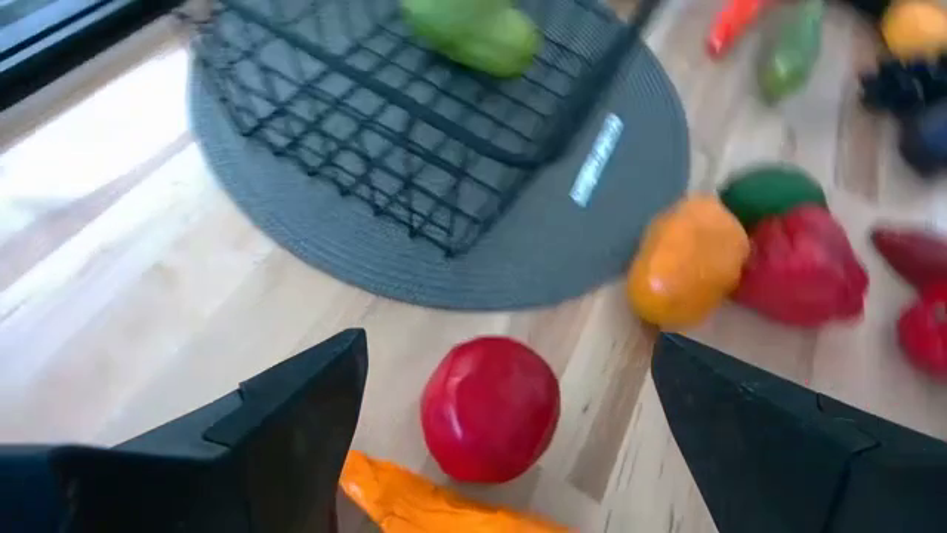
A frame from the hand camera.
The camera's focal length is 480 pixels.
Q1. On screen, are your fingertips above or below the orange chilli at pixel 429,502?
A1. above

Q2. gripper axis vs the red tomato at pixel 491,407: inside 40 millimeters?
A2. nope

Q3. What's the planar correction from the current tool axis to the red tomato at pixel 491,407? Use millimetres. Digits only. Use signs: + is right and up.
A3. [-4, -65]

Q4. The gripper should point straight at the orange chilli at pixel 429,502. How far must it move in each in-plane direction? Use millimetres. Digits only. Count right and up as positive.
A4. [-31, -109]

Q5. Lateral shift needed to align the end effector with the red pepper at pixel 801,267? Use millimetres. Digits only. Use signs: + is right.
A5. 177

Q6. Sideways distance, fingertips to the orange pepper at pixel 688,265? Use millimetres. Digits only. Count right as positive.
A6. 105

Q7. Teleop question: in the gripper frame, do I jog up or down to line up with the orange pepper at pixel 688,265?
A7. down

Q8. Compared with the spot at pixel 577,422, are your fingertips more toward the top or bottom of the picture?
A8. top

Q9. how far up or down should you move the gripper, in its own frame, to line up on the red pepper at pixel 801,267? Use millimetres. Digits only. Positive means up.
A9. -36

